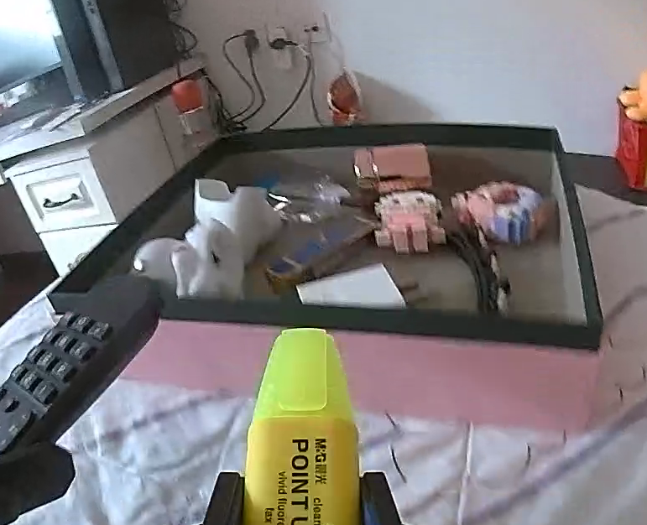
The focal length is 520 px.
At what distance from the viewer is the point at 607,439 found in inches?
7.40

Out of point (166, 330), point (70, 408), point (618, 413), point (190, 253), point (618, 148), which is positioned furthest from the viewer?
point (618, 148)

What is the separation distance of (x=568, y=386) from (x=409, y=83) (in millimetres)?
1209

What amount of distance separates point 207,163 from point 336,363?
328 mm

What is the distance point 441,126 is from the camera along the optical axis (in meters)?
0.377

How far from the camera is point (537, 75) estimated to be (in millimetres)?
1154

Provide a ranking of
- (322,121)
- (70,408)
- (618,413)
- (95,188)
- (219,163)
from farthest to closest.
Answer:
(322,121) > (95,188) > (219,163) > (618,413) > (70,408)

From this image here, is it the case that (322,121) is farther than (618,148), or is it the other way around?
(322,121)

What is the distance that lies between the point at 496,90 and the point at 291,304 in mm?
1189

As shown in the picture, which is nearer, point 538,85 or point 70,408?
point 70,408

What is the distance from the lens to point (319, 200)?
1.228 feet

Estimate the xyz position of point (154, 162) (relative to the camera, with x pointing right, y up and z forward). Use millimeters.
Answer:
(-400, 253, 1195)

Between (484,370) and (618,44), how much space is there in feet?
3.995

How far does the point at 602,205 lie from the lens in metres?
0.348

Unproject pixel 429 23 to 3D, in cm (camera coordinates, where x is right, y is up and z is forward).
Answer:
(26.1, 59.9, 116.9)

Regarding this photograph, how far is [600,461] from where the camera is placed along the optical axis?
180mm

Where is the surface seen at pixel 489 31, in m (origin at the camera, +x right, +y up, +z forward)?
(0.402, 0.579, 1.134)

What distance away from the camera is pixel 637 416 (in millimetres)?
194

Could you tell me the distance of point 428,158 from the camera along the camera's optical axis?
1.285 ft

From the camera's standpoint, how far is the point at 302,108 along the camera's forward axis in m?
1.390

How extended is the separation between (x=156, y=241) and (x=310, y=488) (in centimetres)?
23.1

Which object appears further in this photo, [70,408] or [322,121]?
[322,121]

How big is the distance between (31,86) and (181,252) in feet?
5.352
